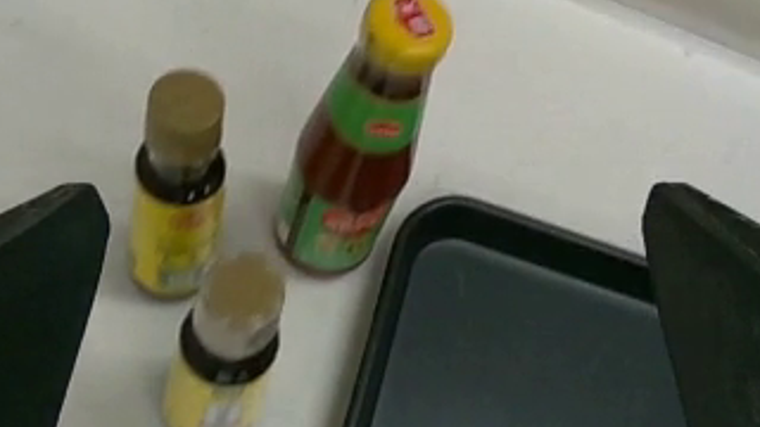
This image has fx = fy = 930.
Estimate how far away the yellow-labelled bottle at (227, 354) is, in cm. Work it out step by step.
True span ≈ 3.3 cm
Opposite edges: (179, 341), (268, 365)
Apparent span = √((268 − 179)² + (365 − 341)²) = 92 px
Depth = focal length × true span / apparent span = 930 × 3.3 / 92 = 33.4 cm
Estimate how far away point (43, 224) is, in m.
0.128
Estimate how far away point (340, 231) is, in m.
0.426
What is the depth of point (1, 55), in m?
0.500
